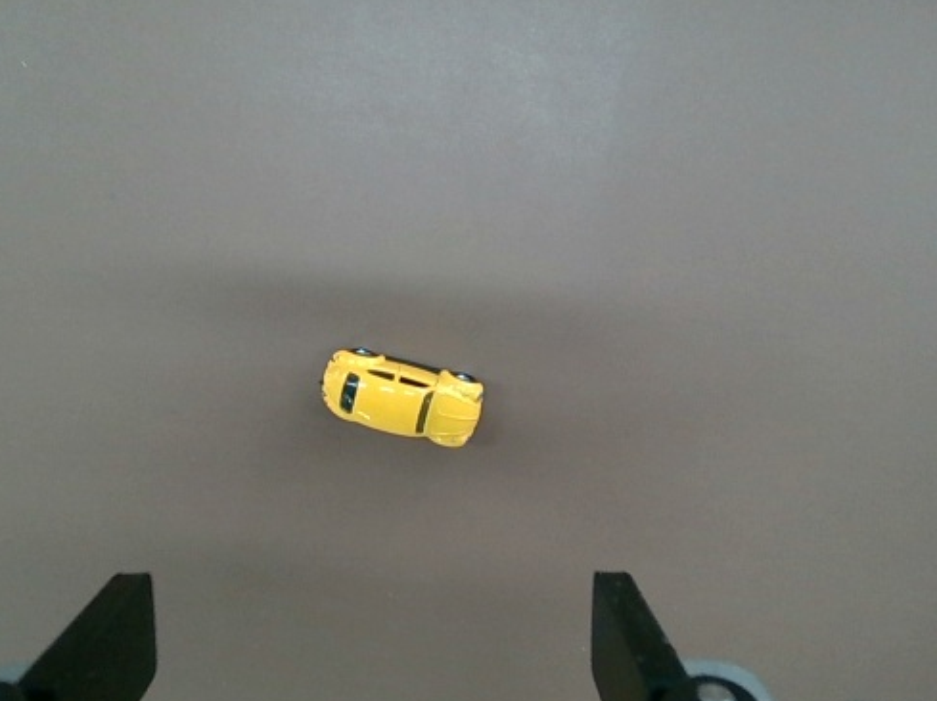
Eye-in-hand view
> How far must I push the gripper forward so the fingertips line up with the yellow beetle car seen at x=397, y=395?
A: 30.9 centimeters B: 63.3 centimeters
A: 30.9 centimeters
